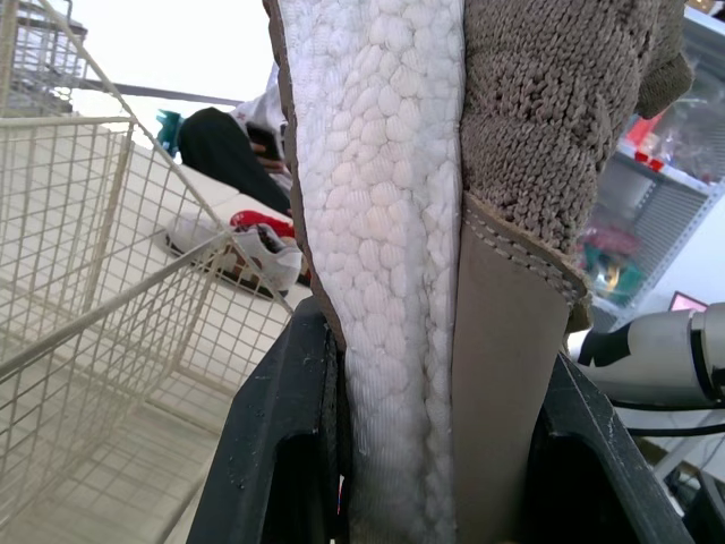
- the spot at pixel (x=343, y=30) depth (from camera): 0.065 m
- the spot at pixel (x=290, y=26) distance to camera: 0.070 m
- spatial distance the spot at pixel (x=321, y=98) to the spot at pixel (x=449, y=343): 0.041 m
